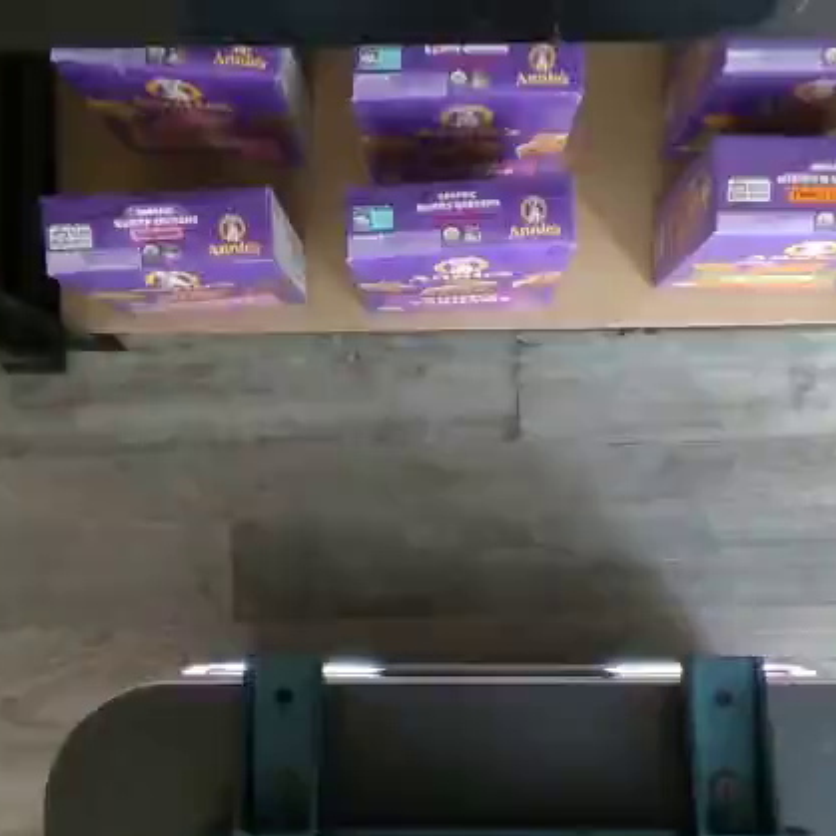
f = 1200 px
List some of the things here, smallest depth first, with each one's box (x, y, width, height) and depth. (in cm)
1. purple macaroni box: [347, 174, 230, 137]; 72.2 cm
2. purple macaroni box: [42, 188, 263, 123]; 72.7 cm
3. purple macaroni box: [351, 42, 234, 140]; 74.9 cm
4. purple macaroni box: [52, 46, 253, 118]; 79.0 cm

